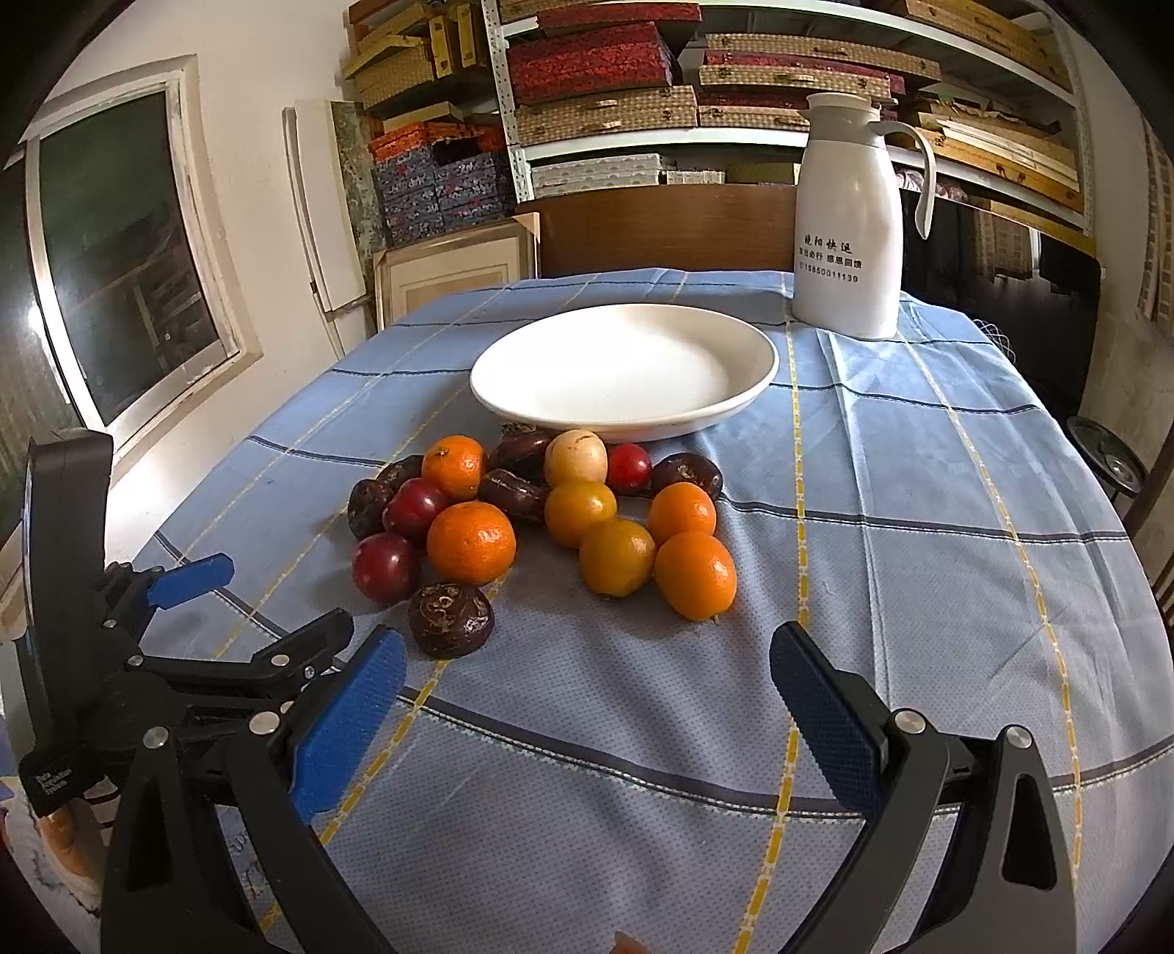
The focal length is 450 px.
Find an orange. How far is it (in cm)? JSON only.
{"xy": [470, 538], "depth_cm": 21.6}
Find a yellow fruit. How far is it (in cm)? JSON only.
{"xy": [617, 551], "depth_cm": 20.4}
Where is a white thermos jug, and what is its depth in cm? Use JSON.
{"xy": [850, 249], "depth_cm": 37.4}
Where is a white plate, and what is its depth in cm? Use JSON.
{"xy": [625, 372], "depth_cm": 39.4}
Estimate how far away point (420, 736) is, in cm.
16.6
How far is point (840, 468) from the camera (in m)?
0.27
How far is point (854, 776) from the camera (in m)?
0.06
